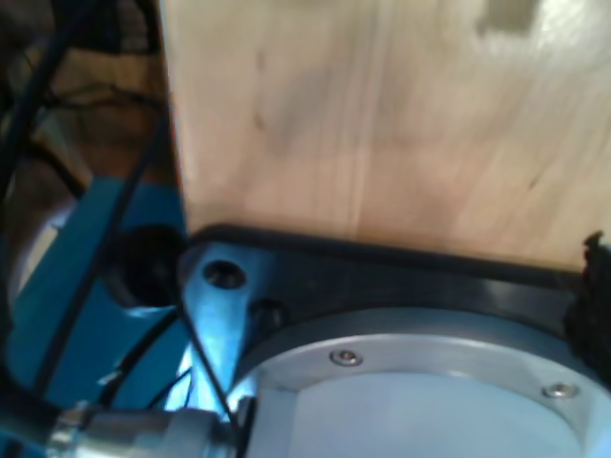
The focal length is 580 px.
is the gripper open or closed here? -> Can't tell from this view
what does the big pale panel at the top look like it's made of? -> Wood
Which is closer to where the photo was taken from, the point at 399,38 or the point at 346,214? -> point at 399,38
Who is nearer to the camera, the wooden board at 382,124 or the spot at 431,372? -> wooden board
Which one is more distant from the lens: the point at 459,419 or the point at 561,70? -> point at 459,419
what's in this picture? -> A blurry close-up of a rounded silver part with screws on a dark plate, next to a light panel with visible grain, with black cables and a blue surface on the left.
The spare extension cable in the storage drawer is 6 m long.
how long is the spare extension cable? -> The spare extension cable is 6 m long.
